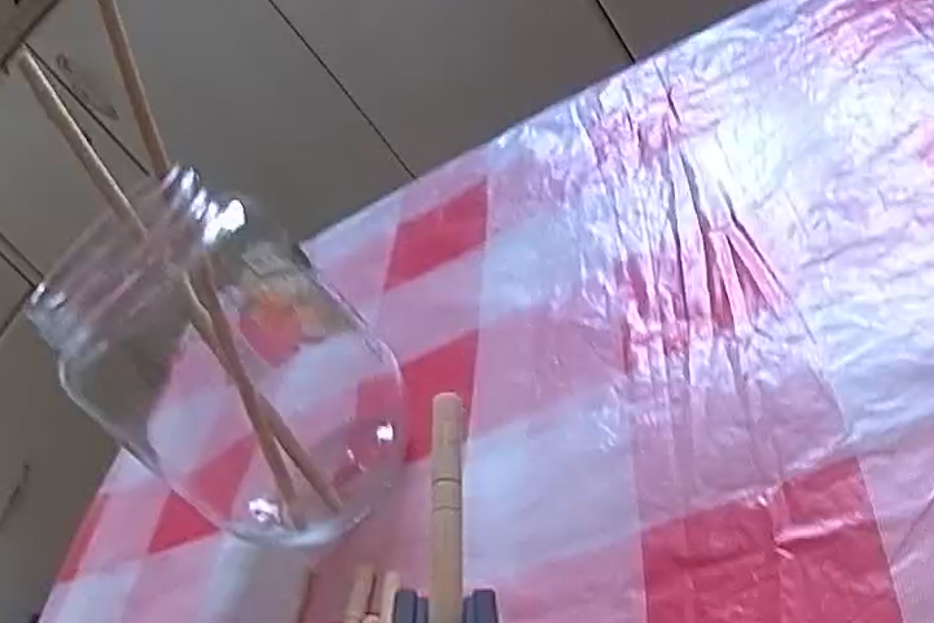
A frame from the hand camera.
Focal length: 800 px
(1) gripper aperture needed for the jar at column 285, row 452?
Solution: 7.8 cm
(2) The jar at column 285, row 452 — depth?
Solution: 23.4 cm
